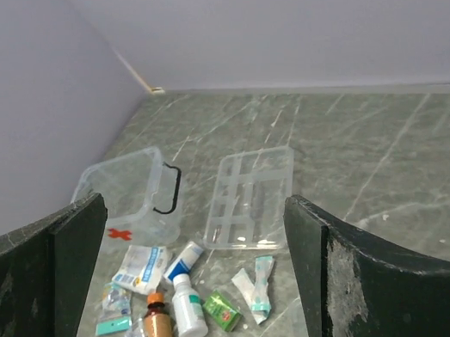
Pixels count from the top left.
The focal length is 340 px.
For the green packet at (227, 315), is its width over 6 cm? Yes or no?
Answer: no
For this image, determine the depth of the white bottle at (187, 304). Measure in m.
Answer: Estimated at 0.532 m.
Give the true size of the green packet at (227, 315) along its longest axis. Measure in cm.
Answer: 5.9 cm or so.
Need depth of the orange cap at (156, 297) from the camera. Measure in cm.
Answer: Estimated at 58.1 cm.
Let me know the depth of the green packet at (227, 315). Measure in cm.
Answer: It's about 51.1 cm away.
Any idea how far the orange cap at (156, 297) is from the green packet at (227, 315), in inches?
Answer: 5.4 in
